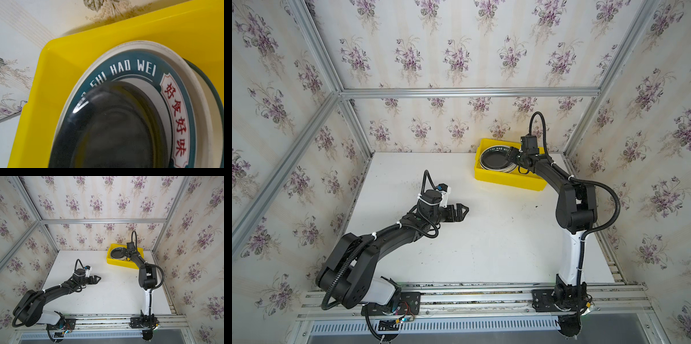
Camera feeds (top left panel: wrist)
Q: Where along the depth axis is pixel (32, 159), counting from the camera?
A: Around 22.4 cm.
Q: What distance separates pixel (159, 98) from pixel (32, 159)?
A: They're about 15.9 cm apart.
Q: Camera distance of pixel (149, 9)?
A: That's 24.7 cm.
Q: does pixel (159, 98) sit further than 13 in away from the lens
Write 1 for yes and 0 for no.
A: 0
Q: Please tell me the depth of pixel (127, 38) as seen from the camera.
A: Looks like 20.4 cm.
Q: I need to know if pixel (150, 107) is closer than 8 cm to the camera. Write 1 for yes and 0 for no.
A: 0
